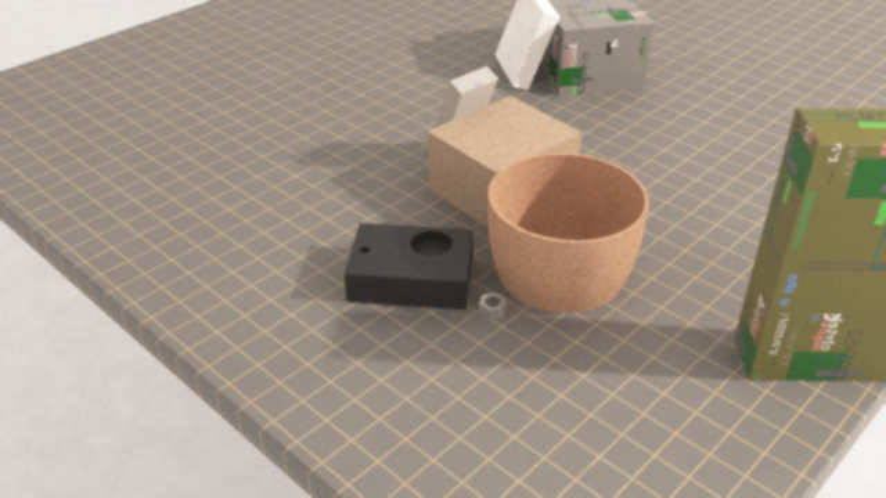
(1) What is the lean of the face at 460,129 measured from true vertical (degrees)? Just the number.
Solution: 90
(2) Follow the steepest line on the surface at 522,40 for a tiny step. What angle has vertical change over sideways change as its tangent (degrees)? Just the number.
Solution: 70
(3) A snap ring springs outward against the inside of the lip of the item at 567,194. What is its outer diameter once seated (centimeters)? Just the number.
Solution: 11.8
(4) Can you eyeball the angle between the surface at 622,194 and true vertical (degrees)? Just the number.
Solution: 2
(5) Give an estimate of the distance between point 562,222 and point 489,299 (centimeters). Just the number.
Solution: 11.6
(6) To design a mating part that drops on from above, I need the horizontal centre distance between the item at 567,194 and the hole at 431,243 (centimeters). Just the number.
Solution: 10.6
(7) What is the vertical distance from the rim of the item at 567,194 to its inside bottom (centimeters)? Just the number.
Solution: 7.4
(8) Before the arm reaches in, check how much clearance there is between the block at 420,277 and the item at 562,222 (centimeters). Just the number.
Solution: 1.4
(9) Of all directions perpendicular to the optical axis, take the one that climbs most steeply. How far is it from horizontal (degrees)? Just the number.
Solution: 52
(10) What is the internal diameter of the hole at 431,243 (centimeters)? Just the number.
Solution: 3.4
